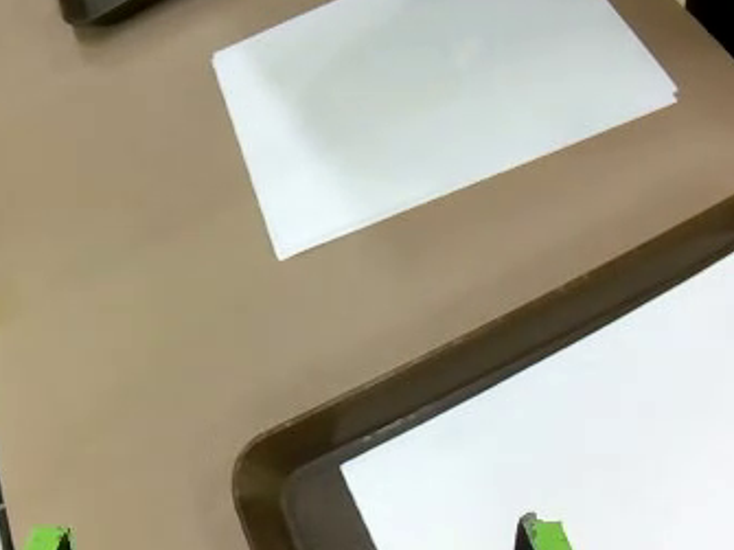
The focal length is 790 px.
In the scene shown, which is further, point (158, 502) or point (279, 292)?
point (279, 292)

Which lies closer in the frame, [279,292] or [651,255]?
[651,255]

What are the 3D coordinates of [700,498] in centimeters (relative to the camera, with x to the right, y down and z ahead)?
(18.5, 12.0, 39.8)

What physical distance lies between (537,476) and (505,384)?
0.057 metres

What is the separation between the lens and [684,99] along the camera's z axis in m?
0.517

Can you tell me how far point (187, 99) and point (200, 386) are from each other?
24.5 centimetres

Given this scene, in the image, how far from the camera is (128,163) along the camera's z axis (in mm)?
593

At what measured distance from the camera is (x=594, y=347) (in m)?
0.450

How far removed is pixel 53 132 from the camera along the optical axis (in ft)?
2.065

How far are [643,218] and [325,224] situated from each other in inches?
8.22

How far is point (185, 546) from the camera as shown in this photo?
17.60 inches

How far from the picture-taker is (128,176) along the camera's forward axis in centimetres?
58.7

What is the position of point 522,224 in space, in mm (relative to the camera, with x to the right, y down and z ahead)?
(100, -32, 500)

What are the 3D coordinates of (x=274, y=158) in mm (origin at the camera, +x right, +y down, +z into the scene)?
(-65, -84, 564)

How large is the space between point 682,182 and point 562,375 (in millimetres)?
157

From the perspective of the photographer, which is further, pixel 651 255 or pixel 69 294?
pixel 69 294

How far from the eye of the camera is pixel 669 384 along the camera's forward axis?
0.431 m

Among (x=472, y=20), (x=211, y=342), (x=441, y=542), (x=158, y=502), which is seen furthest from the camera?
(x=472, y=20)

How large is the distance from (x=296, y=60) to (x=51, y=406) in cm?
32.0

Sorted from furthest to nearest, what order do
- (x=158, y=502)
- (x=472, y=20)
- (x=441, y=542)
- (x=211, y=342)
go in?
(x=472, y=20)
(x=211, y=342)
(x=158, y=502)
(x=441, y=542)

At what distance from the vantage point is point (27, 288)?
1.836 feet

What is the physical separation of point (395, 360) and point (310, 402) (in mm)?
57

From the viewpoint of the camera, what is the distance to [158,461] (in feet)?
1.561
